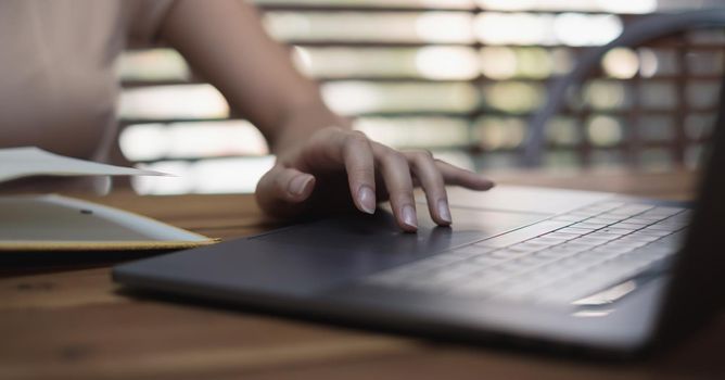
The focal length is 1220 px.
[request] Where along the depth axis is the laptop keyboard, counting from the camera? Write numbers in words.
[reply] sixty-three centimetres
